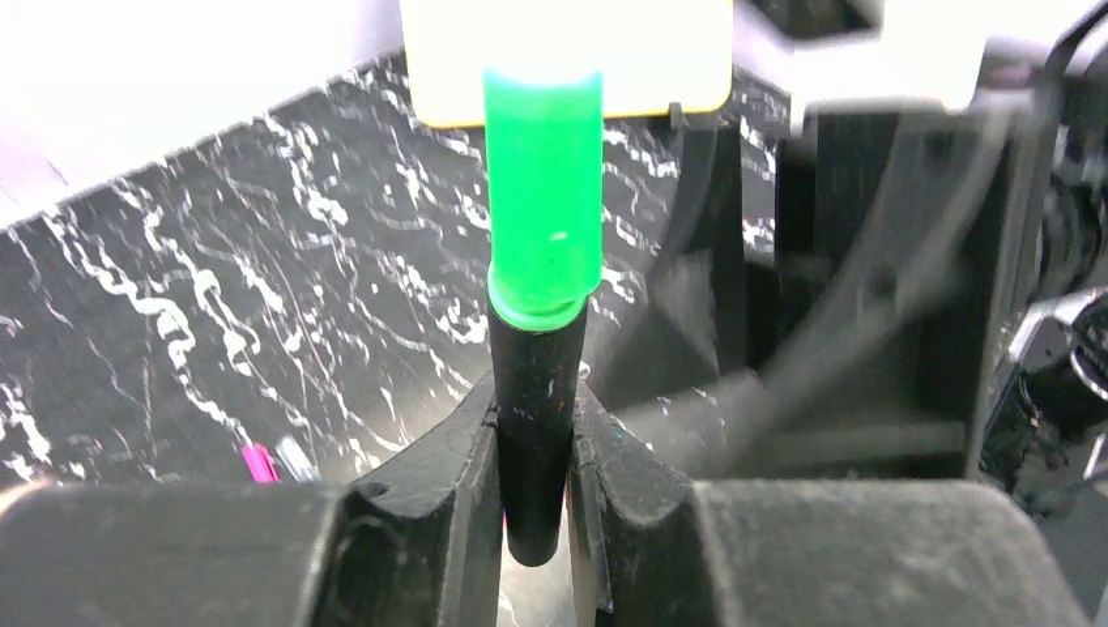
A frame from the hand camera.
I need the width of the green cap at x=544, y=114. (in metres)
Around 0.015m, I'd say.
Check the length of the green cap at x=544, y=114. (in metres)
Estimated 0.035m.
